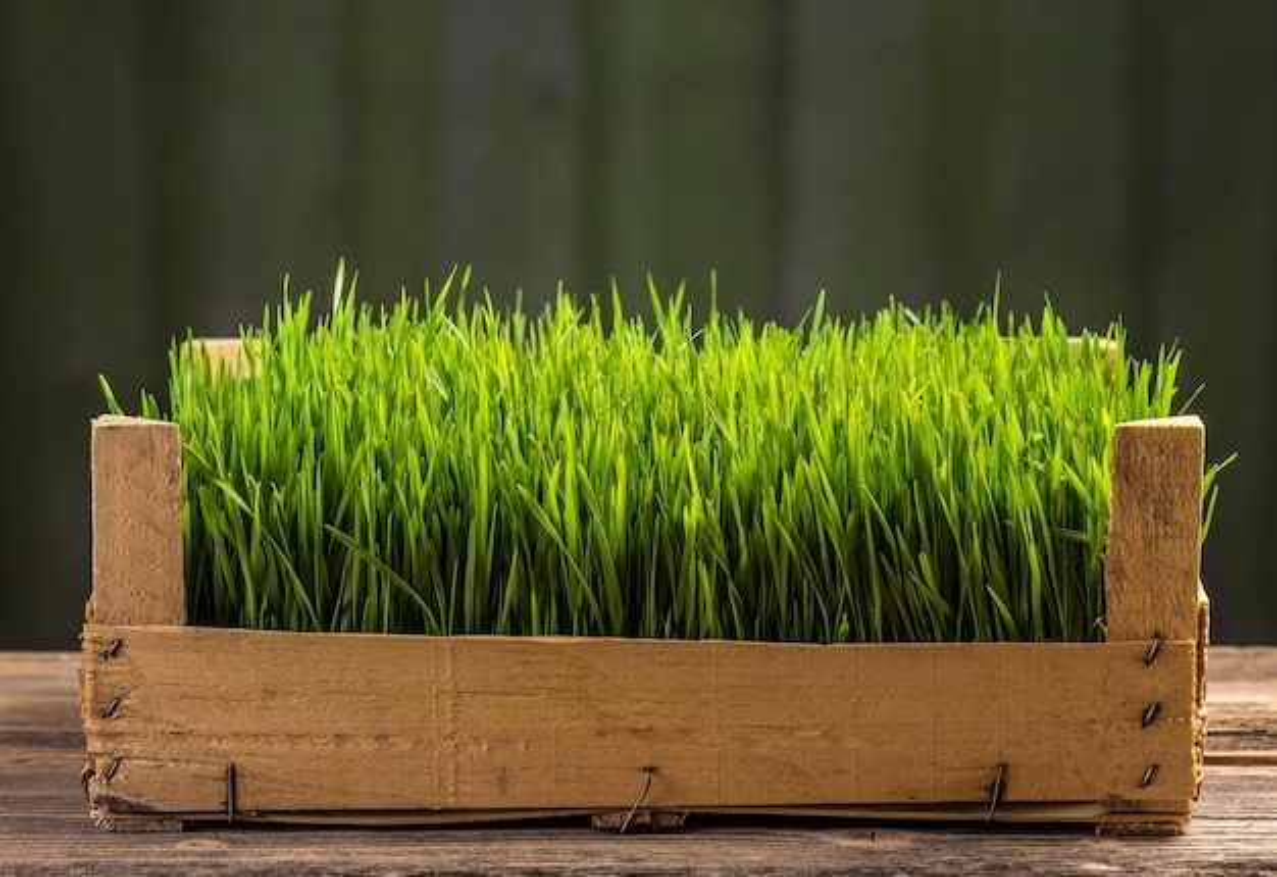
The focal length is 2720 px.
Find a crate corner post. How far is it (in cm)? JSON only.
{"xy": [1159, 568], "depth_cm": 84.6}
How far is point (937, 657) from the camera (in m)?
0.85
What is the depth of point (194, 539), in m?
0.87
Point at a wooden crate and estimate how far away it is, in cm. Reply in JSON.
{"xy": [637, 694], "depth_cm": 84.9}
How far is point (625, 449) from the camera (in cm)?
87.8
